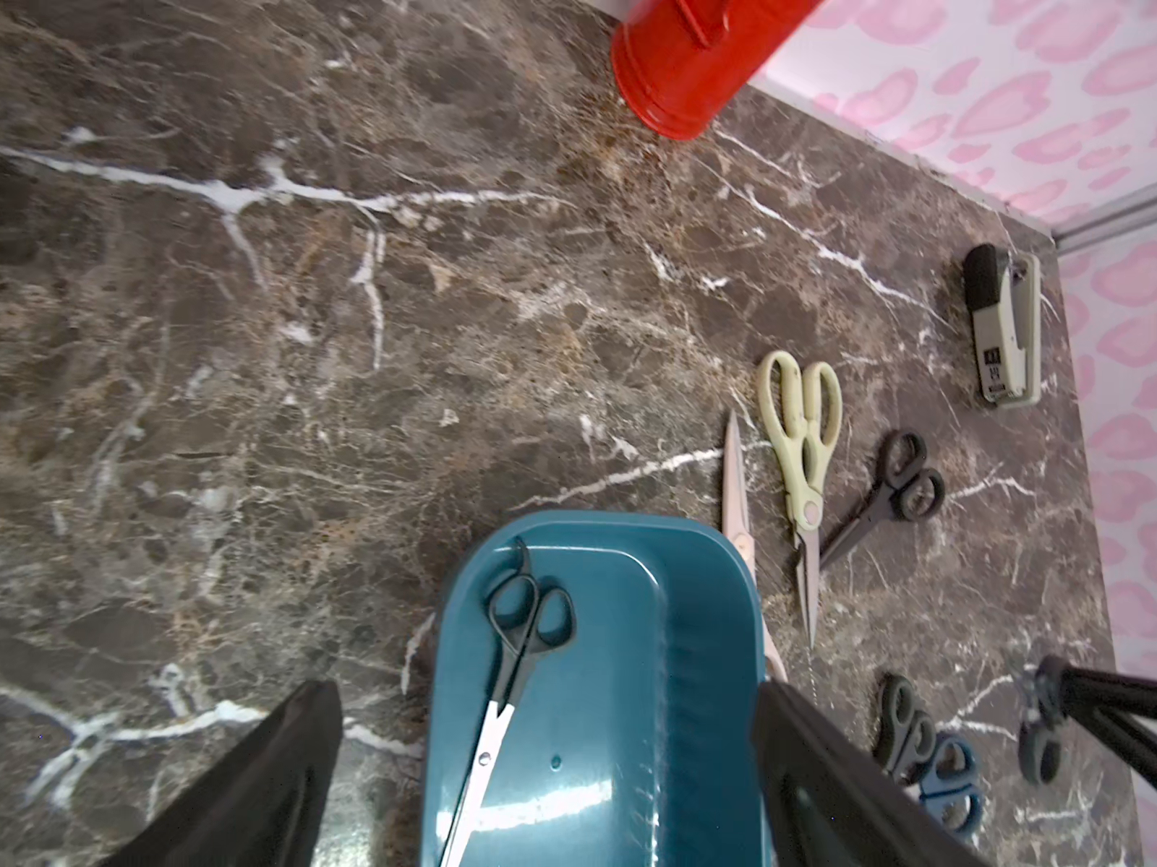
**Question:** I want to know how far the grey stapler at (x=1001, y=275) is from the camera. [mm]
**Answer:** It's roughly 472 millimeters from the lens.

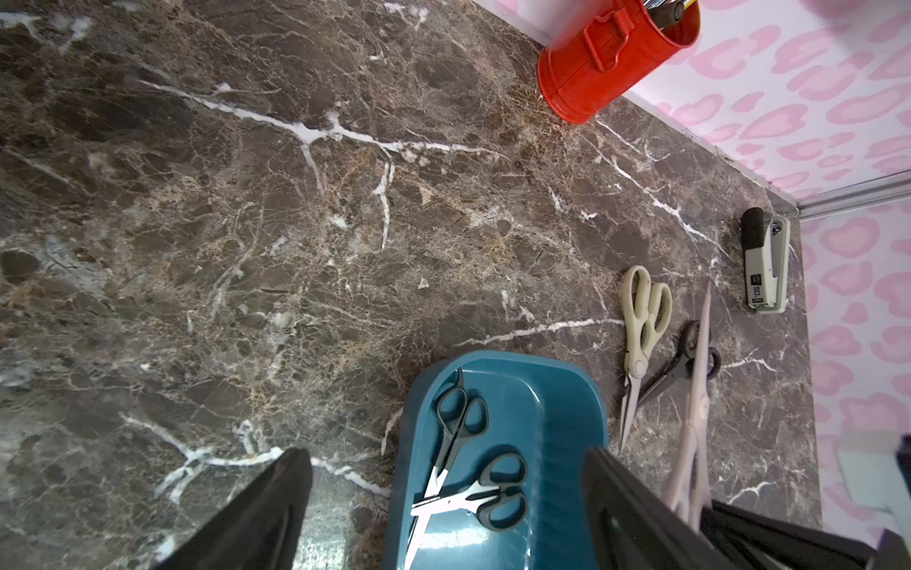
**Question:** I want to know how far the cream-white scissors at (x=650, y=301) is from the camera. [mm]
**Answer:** It's roughly 387 millimeters from the lens.

